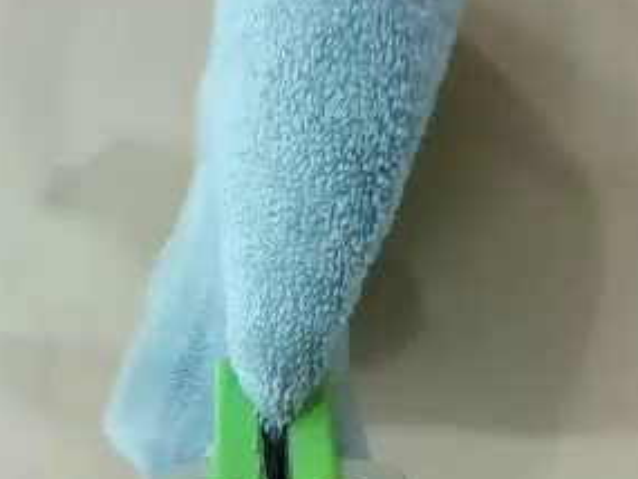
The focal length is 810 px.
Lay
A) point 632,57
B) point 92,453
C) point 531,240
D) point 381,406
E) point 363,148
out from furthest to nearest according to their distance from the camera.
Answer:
point 92,453 > point 381,406 > point 531,240 > point 632,57 > point 363,148

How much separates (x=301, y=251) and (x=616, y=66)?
12.9 centimetres

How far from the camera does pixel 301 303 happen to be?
0.449ft

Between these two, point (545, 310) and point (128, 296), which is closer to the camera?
point (545, 310)

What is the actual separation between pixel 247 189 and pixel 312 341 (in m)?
0.029

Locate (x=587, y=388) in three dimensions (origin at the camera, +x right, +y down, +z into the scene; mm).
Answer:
(83, 46, 240)

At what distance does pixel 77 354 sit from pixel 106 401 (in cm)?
2.7

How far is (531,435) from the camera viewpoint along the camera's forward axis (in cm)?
25.3

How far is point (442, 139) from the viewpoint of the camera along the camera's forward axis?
0.252m

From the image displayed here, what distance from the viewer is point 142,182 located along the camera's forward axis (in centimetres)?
33.3

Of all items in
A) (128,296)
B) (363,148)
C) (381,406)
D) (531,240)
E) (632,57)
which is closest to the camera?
(363,148)

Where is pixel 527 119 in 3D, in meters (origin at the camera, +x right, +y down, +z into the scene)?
(0.062, -0.035, 0.235)

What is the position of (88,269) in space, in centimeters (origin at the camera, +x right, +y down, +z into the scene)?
(-10.6, 1.4, 36.4)

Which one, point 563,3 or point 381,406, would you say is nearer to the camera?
point 563,3

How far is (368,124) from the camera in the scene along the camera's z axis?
137mm

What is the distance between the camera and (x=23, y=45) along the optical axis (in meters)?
0.367

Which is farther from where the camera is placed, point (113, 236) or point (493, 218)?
point (113, 236)

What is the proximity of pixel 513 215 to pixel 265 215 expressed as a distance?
12.5 centimetres

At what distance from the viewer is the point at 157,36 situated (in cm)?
31.4

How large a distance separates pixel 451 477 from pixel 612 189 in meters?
0.115

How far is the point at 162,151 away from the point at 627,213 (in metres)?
0.184

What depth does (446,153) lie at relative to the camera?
252mm

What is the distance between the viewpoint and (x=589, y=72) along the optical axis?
0.221 m
